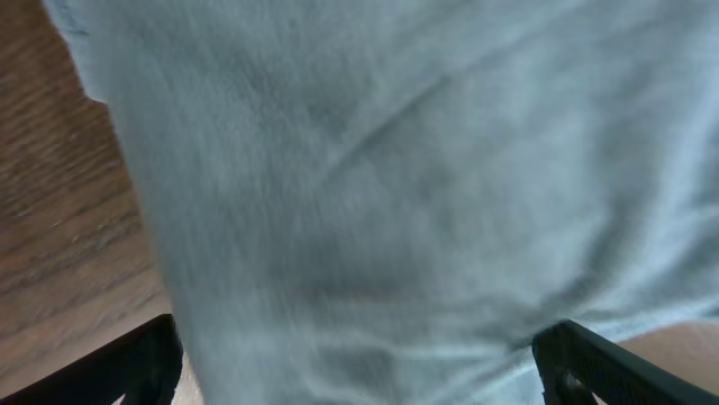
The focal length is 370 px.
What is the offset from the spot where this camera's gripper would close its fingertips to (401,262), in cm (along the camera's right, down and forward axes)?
(1.4, -1.5, 2.2)

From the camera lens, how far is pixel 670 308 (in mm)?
137

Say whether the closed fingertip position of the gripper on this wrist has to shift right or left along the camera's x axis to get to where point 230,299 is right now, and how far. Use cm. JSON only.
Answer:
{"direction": "left", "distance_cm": 3.9}

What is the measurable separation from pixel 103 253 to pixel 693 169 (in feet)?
0.629

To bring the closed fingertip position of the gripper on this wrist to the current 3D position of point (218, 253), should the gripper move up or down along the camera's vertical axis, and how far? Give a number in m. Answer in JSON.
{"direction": "up", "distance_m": 0.019}

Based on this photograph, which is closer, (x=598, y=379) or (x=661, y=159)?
(x=598, y=379)

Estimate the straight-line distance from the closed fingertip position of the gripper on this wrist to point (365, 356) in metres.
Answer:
0.033

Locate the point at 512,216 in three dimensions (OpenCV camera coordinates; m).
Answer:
(0.050, 0.004, 0.120)

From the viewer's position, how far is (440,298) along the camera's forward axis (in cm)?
12.2

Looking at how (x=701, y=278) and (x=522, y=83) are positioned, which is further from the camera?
(x=701, y=278)

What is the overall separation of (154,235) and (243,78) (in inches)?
2.06

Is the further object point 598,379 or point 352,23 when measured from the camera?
point 352,23

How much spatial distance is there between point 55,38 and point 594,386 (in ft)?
0.478

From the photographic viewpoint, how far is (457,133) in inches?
4.33

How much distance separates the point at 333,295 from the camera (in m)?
0.118

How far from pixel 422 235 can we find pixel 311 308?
0.140 feet

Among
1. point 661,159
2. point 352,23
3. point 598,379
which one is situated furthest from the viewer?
point 661,159

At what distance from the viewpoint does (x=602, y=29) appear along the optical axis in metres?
0.109

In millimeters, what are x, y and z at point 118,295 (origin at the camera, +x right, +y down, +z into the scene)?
(-74, 28, 110)

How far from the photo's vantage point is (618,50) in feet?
0.364

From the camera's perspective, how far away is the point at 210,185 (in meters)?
0.103

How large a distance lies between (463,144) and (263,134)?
5.9 cm

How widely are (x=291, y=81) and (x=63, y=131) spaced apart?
62 mm

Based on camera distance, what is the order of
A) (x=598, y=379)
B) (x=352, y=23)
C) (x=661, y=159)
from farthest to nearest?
1. (x=661, y=159)
2. (x=352, y=23)
3. (x=598, y=379)

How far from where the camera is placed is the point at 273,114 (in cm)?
10.1

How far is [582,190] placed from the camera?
12.2 centimetres

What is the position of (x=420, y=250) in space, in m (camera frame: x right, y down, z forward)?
(0.019, 0.015, 0.117)
